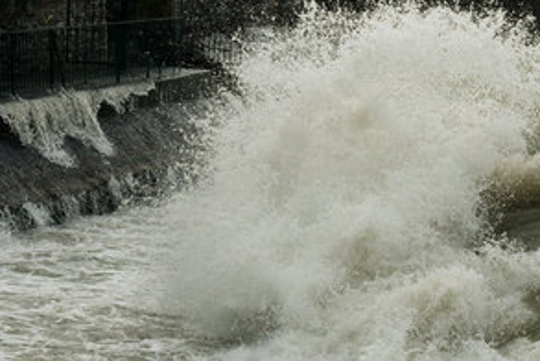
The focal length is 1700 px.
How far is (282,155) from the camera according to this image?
16.2 metres

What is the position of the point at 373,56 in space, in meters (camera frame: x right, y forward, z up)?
(1.09, 17.96, 1.32)

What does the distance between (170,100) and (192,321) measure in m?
9.99

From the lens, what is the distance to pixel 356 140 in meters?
16.1

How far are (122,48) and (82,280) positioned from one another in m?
8.14

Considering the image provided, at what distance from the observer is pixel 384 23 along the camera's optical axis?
19004mm

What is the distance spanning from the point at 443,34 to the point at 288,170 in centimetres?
387

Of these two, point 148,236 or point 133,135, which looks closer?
point 148,236

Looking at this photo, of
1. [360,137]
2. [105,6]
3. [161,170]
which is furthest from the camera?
[105,6]

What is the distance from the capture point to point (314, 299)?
1337 cm

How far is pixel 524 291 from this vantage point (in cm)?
1321

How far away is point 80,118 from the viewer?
20.6m

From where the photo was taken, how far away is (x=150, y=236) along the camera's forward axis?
58.4ft

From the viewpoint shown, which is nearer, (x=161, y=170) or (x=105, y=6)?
(x=161, y=170)

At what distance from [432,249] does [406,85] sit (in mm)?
3742

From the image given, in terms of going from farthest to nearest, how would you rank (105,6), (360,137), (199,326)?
(105,6)
(360,137)
(199,326)

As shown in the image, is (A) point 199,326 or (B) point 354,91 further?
(B) point 354,91

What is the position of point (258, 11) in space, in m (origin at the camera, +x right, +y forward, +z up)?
(-0.21, 31.48, 3.12)

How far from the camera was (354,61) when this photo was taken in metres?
17.8

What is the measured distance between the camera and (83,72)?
873 inches

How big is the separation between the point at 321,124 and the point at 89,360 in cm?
484

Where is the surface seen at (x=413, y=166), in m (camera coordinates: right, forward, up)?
(1.31, 15.43, 0.13)

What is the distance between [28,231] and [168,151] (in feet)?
14.6
